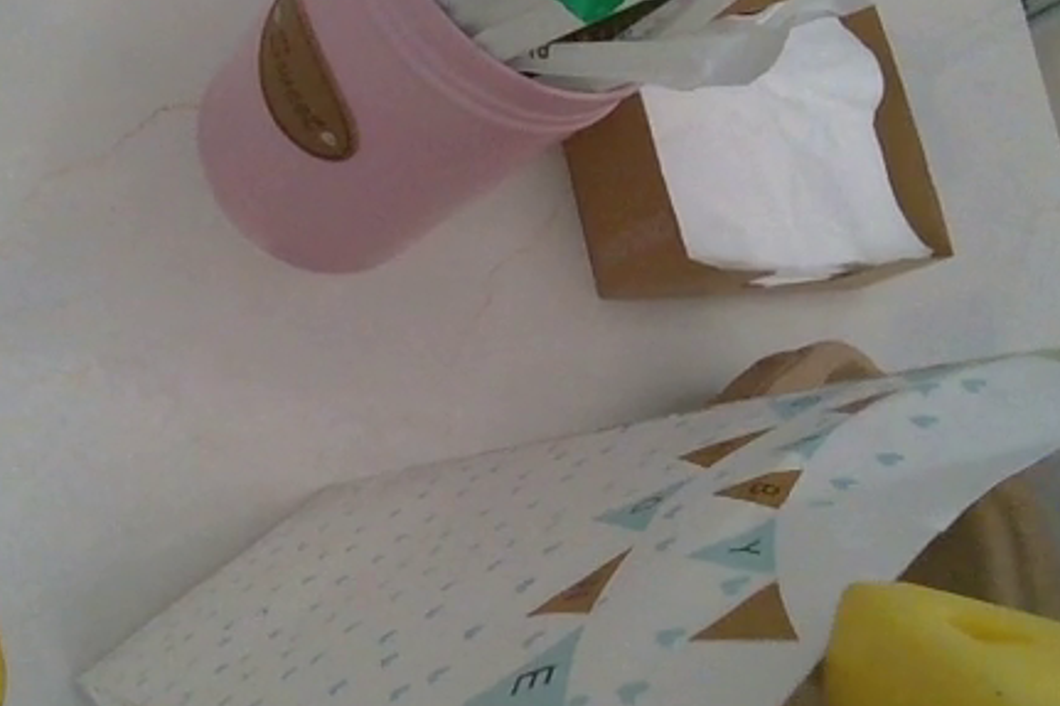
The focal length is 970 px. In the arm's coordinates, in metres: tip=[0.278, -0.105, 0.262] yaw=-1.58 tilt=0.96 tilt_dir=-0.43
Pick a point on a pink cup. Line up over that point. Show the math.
Pink cup: at (355, 116)
Going straight down, the gripper lands at: (3, 665)
Gap right in the image: about 0.064 m
Gap up in the image: about 0.153 m
Image right, in the arm's axes = (cos(yaw), sin(yaw)) = (cos(-1.58), sin(-1.58)) = (-0.009, -1.000)
Image up, in the arm's axes = (-sin(yaw), cos(yaw)) = (1.000, -0.009)
Move = gap right * image right + gap up * image up = 0.064 * (-0.009, -1.000) + 0.153 * (1.000, -0.009) = (0.152, -0.065) m
Target = tip + move = (0.278, -0.105) + (0.152, -0.065) = (0.430, -0.170) m
Length of the move = sqrt(0.152^2 + (-0.065)^2) = 0.165 m
Lined up to begin with (within 0.02 m)? 0.165 >= 0.02, so no
